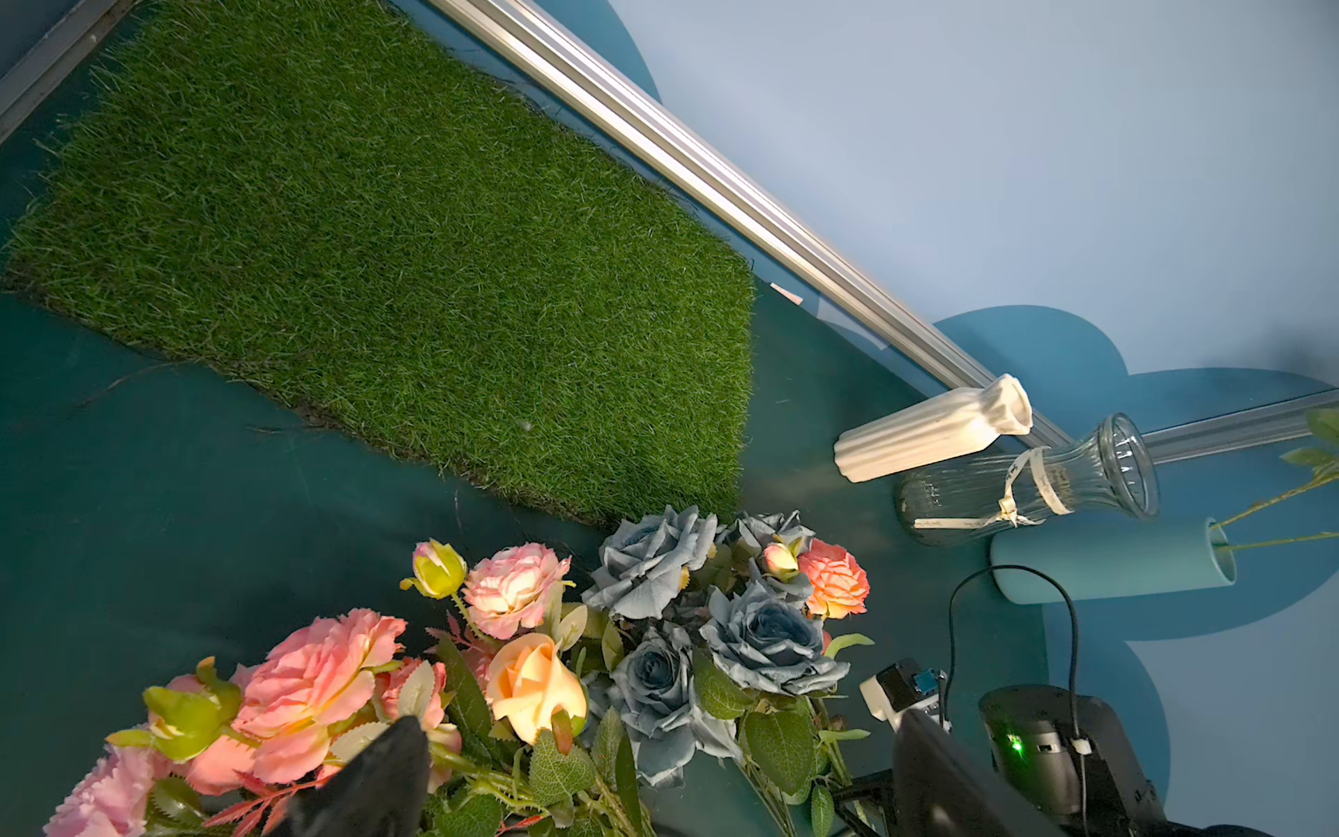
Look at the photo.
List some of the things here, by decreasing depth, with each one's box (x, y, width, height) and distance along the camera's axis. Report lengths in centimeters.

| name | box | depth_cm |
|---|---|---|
| light blue cylindrical vase | [990, 515, 246, 89] | 55.9 |
| white ribbed vase | [834, 375, 198, 107] | 42.3 |
| clear glass vase | [895, 414, 263, 131] | 41.5 |
| pink artificial flower | [798, 538, 71, 81] | 38.9 |
| pink artificial flower | [763, 543, 34, 33] | 36.4 |
| green artificial grass mat | [4, 0, 751, 522] | 31.3 |
| blue artificial rose | [582, 506, 134, 114] | 29.2 |
| blue artificial rose | [602, 622, 139, 164] | 29.1 |
| blue artificial rose | [699, 578, 150, 117] | 27.5 |
| pink artificial flower | [464, 543, 106, 97] | 26.7 |
| orange artificial rose | [485, 633, 102, 111] | 24.5 |
| pink artificial flower | [167, 665, 89, 131] | 20.6 |
| pink artificial flower | [234, 609, 173, 174] | 19.8 |

